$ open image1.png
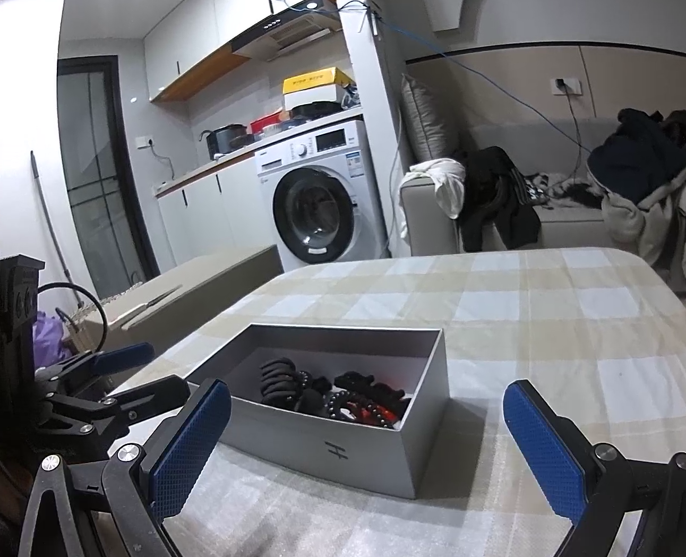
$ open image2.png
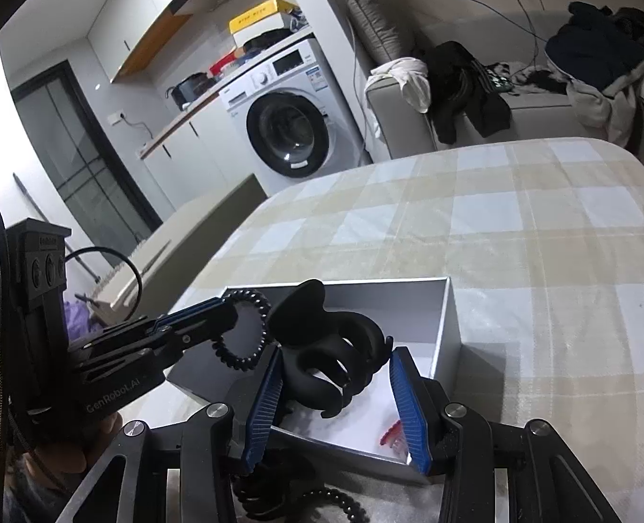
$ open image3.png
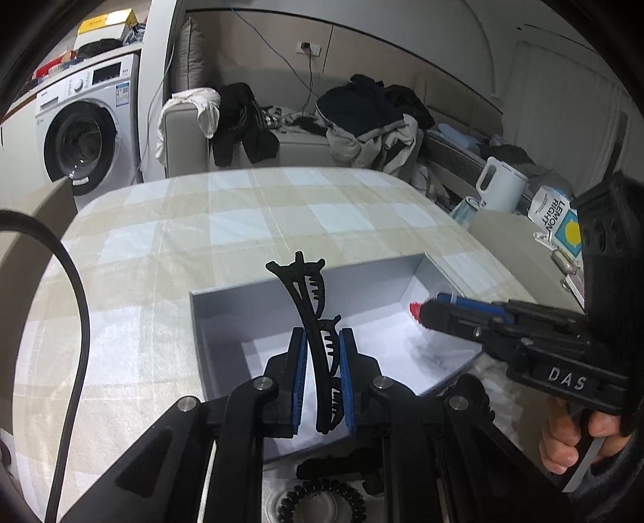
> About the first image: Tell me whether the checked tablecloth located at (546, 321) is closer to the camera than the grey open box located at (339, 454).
No
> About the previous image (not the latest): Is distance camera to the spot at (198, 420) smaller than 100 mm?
Yes
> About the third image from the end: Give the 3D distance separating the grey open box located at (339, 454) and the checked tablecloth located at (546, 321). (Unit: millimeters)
256 mm
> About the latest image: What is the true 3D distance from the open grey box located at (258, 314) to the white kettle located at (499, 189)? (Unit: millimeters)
973 mm
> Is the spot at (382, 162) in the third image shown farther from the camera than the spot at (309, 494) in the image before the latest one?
Yes
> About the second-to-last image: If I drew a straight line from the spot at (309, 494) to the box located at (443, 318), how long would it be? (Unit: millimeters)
132 mm
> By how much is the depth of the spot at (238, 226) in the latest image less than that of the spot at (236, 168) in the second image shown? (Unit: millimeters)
1470 mm
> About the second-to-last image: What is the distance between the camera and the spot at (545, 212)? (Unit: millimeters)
227 mm
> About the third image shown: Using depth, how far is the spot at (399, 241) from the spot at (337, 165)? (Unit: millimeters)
931 mm
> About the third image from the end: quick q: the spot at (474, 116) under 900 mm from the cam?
No
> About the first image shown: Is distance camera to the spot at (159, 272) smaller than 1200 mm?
No
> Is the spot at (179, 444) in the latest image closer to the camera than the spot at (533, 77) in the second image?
Yes
